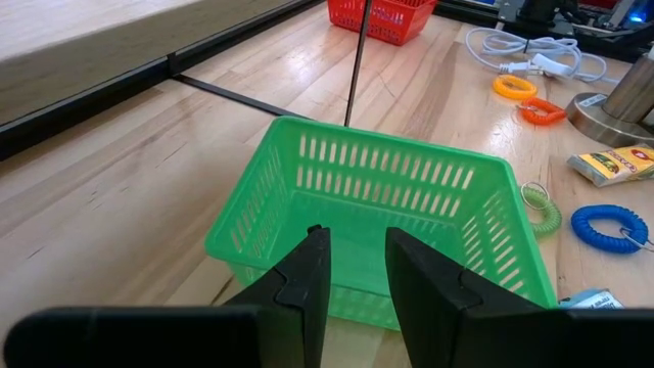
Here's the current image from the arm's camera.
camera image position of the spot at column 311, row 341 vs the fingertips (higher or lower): Lower.
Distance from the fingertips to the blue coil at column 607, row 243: 234 mm.
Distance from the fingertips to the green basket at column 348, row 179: 130 mm.
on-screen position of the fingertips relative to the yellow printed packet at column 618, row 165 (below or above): Below.
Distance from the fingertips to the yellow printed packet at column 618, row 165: 308 mm.
